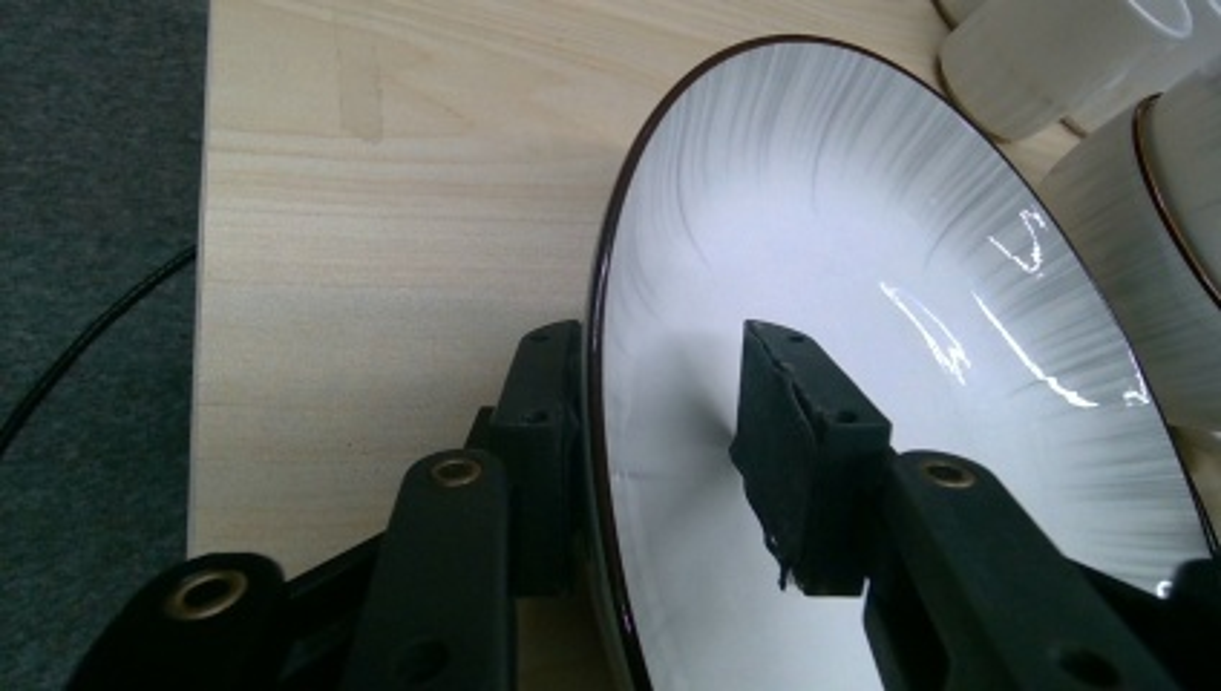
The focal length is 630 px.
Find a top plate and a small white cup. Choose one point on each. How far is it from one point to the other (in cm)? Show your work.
Top plate: pixel (825, 211), depth ≈ 17.5 cm
Small white cup: pixel (1095, 191), depth ≈ 19.4 cm
Difference in the image plane ≈ 9.2 cm
Depth difference = 19.4 - 17.5 = 1.9 cm
Distance = sqrt(difference in the image plane^2 + depth difference^2) = sqrt(9.2^2 + 1.9^2) = 9.4 cm
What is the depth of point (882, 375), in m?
0.172
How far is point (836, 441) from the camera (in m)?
0.074
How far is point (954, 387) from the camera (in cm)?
17.9
